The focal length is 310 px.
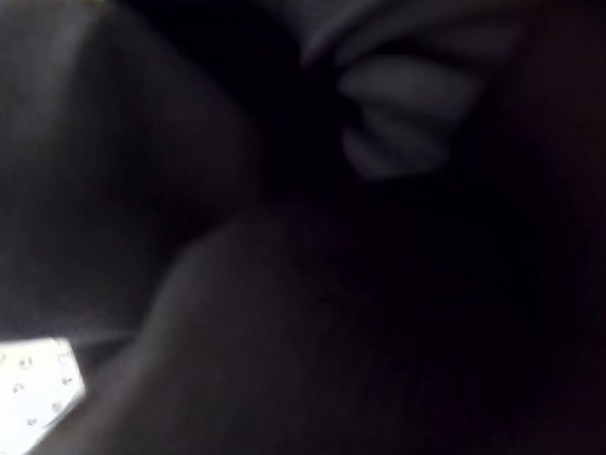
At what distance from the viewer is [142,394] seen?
0.159ft

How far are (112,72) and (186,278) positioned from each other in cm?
5.4

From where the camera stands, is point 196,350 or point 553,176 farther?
point 553,176

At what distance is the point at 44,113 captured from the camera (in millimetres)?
72

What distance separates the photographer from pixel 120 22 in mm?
80

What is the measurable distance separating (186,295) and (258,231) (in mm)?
20

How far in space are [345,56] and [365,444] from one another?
0.256ft

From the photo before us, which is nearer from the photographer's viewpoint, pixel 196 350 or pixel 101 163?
pixel 196 350

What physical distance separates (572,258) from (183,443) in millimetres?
88

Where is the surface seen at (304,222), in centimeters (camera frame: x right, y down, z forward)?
(0.0, -0.1, 6.7)

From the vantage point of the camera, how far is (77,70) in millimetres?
75

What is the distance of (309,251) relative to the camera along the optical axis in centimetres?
6.3

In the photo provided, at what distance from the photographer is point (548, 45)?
0.205 feet

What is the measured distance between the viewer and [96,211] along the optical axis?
76 mm

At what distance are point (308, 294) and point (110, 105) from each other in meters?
0.066

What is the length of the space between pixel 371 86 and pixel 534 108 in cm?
3.3

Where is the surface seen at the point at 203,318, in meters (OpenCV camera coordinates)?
(-0.018, 0.017, 0.057)

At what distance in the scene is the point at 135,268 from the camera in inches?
3.11

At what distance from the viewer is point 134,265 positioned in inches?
3.09

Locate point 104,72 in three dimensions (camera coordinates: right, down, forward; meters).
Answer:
(-0.047, -0.037, 0.078)
